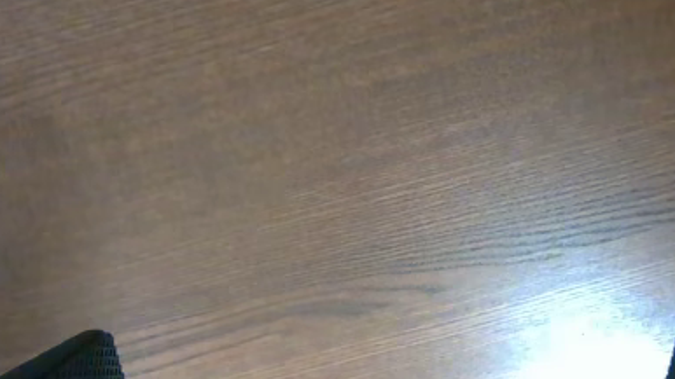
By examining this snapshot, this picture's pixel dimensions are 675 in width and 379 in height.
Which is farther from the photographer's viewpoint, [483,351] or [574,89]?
[483,351]

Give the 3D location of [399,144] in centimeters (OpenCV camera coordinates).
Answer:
(3.8, -2.8, 34.0)

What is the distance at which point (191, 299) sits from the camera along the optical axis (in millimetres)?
362

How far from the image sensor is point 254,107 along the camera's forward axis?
1.114 ft

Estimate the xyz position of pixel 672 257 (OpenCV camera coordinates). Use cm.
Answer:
(21.4, 4.4, 34.5)

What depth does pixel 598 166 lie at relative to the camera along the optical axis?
1.106ft

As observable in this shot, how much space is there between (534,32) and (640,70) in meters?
0.071

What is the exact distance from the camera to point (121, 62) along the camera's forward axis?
33.8 centimetres

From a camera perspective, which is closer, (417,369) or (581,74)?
(581,74)

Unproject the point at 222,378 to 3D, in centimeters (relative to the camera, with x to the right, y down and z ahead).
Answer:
(-7.0, 11.7, 37.0)

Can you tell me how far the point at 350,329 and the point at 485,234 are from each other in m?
0.103

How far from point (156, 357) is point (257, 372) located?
0.063 m

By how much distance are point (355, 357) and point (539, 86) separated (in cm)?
20.3

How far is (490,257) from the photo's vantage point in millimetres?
350

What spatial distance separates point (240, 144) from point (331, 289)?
0.105 meters

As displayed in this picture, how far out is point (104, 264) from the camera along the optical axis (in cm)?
36.0

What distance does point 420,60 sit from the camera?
0.331 meters

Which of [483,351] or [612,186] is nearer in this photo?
[612,186]

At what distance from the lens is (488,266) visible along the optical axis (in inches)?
13.81

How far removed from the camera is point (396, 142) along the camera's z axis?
34.0cm

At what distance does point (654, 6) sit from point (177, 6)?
0.284 m
